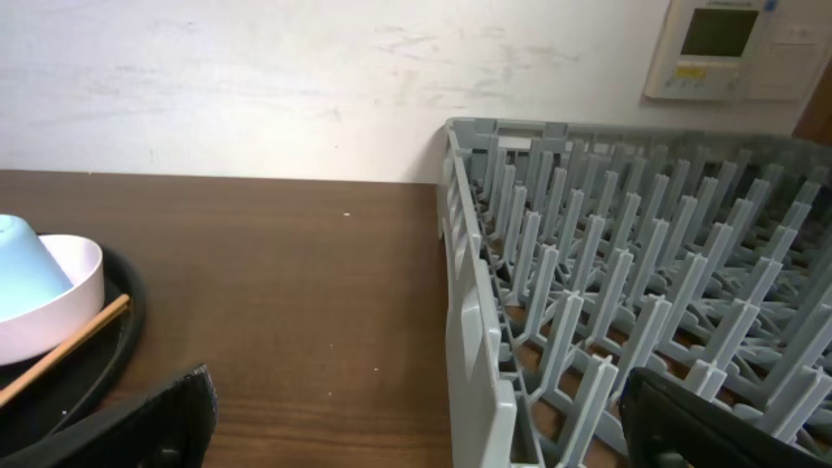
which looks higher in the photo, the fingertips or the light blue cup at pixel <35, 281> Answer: the light blue cup at pixel <35, 281>
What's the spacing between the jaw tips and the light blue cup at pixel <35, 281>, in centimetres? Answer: 34.6 centimetres
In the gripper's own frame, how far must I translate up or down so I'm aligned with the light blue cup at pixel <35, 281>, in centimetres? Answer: down: 8.8 centimetres
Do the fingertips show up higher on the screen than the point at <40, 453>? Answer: yes
